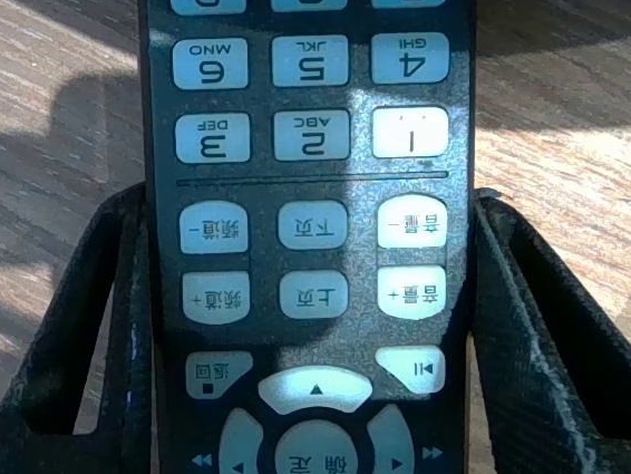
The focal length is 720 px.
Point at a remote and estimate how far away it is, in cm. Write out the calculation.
Location: (307, 75)
Edge pixels: (149, 219), (468, 219)
Size in the image = 468 - 149 = 319 px
Real size ≈ 4.0 cm
Distance from the camera = focal length · real size / size in the image = 720 · 4.0 / 319 = 9.0 cm
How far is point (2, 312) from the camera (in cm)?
13.7
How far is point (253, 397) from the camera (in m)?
0.092
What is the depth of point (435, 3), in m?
0.087
